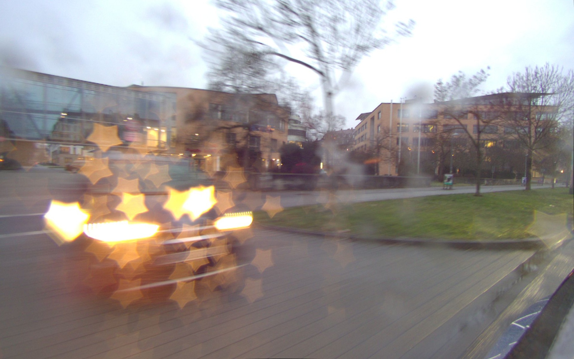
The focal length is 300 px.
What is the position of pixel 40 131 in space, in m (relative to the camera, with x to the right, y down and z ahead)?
(-29.43, -5.23, 35.94)

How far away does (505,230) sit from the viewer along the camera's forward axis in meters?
7.27

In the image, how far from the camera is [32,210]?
746cm

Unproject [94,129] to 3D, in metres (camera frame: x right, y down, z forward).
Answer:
(-8.89, -2.13, 14.00)

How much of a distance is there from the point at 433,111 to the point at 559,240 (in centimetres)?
1152

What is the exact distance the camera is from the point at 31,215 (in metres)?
6.79

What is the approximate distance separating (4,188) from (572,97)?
123 feet

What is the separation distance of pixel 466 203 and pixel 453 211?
10.6 feet

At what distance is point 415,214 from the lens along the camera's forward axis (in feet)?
29.4

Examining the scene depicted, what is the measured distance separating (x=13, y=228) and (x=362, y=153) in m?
30.2

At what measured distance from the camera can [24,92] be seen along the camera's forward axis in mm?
34780

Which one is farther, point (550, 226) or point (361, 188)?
point (361, 188)

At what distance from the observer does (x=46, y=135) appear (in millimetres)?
36267

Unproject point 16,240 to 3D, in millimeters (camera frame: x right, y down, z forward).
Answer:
(-4398, 1025, 4903)

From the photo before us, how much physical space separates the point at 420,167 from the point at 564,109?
14.5 metres

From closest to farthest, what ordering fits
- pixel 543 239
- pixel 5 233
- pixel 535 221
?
pixel 5 233, pixel 543 239, pixel 535 221

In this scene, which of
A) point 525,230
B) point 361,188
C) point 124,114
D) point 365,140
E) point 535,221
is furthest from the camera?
point 365,140

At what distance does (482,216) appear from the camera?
9.47 metres

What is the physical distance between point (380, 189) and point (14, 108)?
4142 centimetres

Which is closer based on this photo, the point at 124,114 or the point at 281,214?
the point at 281,214

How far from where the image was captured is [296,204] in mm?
10001

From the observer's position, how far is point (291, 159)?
26.1 metres

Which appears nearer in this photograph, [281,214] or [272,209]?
[281,214]
